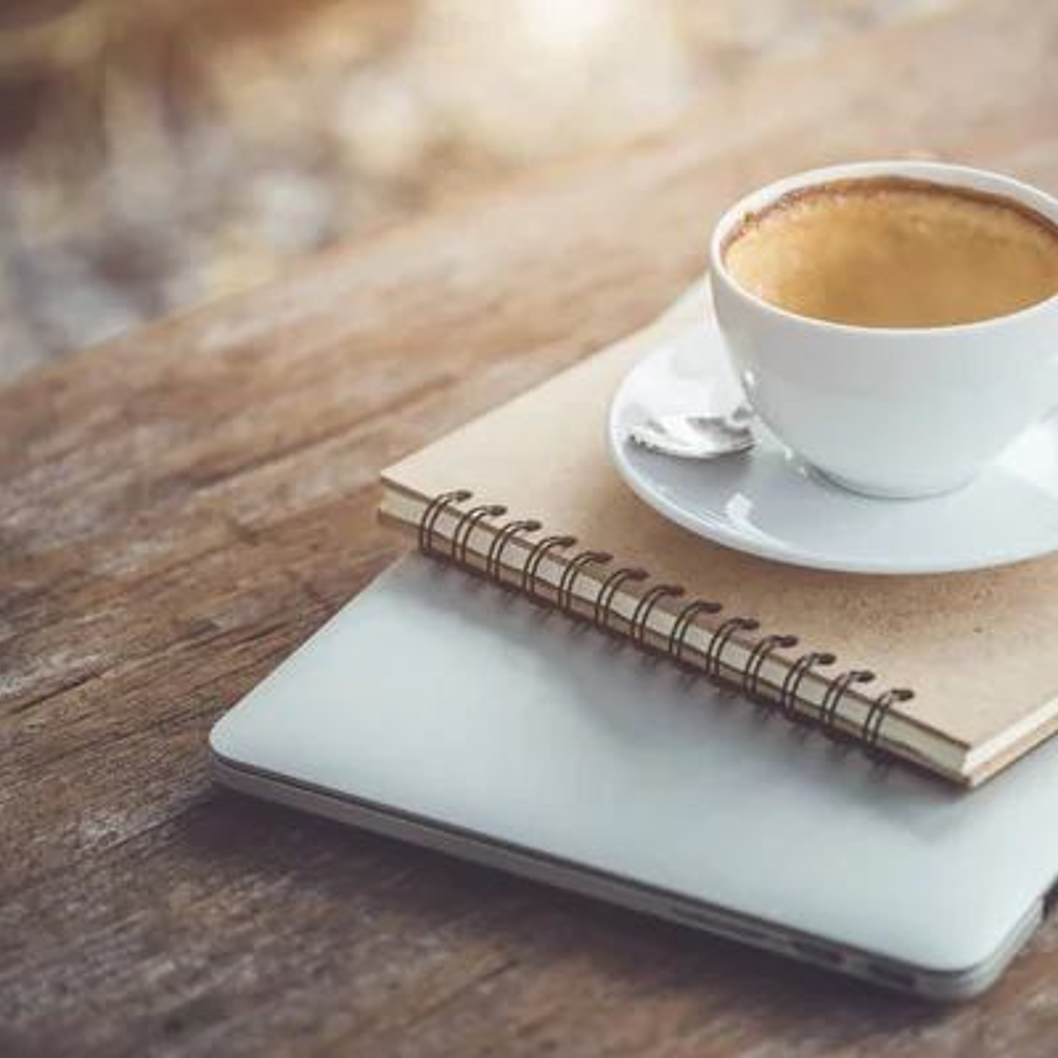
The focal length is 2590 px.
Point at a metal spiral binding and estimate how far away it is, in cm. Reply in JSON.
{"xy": [641, 617], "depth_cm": 64.7}
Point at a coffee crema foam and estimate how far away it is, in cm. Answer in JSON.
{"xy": [897, 255], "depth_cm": 70.1}
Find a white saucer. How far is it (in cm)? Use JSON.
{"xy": [892, 532], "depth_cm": 65.8}
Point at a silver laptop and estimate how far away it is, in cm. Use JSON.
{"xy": [752, 786], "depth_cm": 61.4}
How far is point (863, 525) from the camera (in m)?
0.662
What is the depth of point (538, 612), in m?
0.671
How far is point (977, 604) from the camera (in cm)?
64.1
